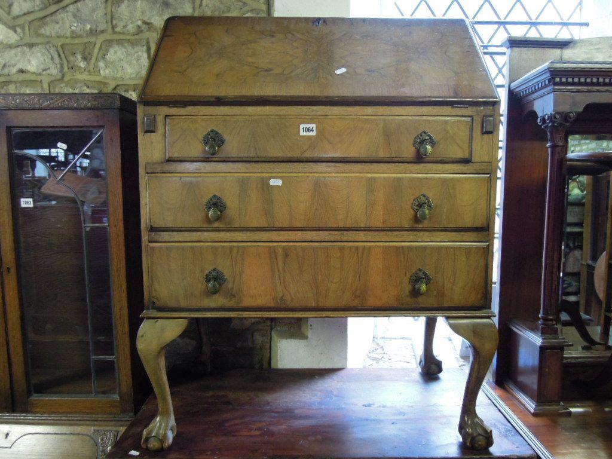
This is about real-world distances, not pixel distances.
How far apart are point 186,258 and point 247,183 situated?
311 millimetres

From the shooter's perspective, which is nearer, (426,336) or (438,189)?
(438,189)

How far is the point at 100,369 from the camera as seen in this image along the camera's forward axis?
1655 millimetres

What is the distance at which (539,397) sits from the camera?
1.70 m

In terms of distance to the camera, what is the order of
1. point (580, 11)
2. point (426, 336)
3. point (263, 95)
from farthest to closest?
point (580, 11), point (426, 336), point (263, 95)

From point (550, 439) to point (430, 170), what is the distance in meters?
1.15

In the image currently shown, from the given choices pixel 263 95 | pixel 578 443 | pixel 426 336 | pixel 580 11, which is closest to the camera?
pixel 263 95

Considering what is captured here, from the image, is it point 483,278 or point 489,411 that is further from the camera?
point 489,411

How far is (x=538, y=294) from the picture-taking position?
75.9 inches

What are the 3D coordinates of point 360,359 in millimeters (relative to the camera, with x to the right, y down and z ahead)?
(320, 769, 2398)

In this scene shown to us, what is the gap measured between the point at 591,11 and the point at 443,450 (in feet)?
8.59

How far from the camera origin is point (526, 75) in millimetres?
1686

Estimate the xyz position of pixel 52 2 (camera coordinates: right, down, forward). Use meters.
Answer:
(-1.19, -1.07, 1.91)

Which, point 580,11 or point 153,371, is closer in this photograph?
point 153,371

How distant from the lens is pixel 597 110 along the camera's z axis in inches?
73.2

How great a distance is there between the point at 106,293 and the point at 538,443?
1.74 m

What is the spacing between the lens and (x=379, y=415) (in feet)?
5.34

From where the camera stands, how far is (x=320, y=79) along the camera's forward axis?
132 centimetres

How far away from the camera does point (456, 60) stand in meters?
1.36

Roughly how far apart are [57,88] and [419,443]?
2211mm

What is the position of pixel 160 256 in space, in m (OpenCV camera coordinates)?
(-0.46, 0.08, 1.29)

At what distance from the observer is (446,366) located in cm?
241

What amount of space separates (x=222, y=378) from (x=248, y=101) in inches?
51.1
